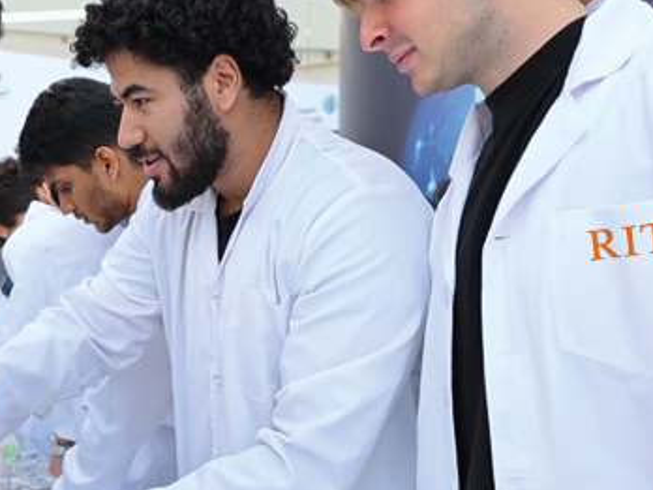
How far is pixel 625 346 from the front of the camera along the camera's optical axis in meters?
0.87

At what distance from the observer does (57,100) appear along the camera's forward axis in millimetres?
2299

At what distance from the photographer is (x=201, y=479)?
119 cm

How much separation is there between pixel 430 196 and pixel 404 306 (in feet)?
6.90

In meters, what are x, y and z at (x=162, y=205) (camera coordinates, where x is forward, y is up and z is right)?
(1.50, 0.06, -0.24)

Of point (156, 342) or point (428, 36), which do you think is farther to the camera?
point (156, 342)

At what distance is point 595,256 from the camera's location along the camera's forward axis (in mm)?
906

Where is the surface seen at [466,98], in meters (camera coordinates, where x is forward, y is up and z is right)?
(3.18, 0.45, 0.43)

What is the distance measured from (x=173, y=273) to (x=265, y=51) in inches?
13.8

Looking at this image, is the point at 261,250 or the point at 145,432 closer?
the point at 261,250

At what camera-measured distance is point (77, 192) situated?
7.45ft

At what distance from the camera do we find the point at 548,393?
924 millimetres

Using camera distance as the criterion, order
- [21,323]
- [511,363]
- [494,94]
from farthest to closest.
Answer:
[21,323]
[494,94]
[511,363]

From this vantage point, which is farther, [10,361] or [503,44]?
[10,361]

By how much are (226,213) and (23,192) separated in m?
2.34

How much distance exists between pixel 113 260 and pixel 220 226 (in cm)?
27

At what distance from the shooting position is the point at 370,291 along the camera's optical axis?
1227 mm

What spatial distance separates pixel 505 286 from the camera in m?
0.99

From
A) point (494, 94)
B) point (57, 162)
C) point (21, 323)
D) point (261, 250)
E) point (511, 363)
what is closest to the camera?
point (511, 363)

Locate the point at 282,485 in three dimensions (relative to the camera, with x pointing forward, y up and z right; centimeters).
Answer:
(116, -27, -5)

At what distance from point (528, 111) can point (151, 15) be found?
0.60 m

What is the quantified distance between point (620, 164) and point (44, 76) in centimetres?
761

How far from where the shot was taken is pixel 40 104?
230 cm
